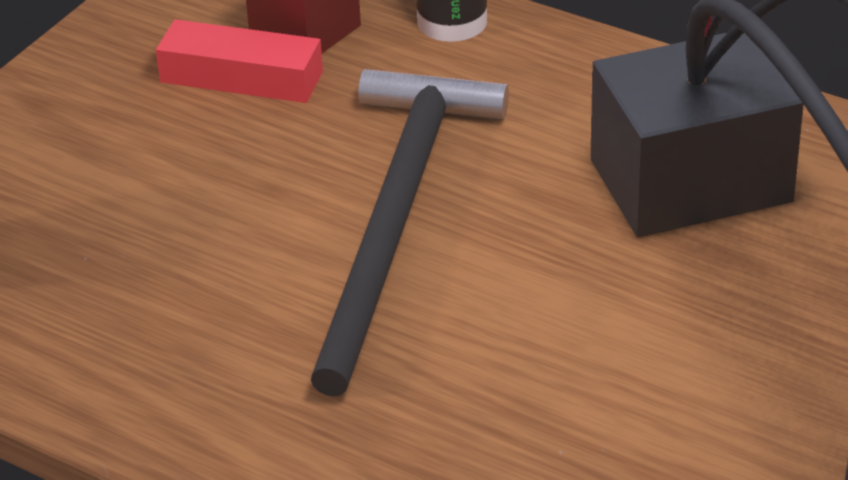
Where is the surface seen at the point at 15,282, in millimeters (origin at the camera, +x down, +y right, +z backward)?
(30, -284, -1515)

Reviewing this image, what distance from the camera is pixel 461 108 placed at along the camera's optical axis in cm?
162.8

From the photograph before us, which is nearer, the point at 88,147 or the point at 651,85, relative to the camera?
the point at 651,85

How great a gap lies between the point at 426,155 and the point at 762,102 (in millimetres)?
248

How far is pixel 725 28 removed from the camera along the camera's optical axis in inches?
112.79

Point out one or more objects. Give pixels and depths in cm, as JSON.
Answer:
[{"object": "block", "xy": [240, 61], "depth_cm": 165.2}]

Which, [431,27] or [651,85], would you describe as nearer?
[651,85]

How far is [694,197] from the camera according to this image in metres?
1.519

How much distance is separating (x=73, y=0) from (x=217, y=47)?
53.05 inches

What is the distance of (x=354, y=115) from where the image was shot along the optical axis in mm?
1648

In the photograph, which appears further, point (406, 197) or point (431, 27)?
point (431, 27)

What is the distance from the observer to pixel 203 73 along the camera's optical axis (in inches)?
65.74

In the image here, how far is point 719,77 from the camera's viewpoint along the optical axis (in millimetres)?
1516

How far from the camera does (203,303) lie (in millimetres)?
1492

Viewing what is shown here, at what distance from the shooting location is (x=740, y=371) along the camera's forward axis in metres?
1.425

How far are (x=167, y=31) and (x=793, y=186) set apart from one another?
1.629 feet

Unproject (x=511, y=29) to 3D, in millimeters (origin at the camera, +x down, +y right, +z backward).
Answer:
(-167, 69, -1727)

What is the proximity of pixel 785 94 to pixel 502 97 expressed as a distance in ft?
0.740
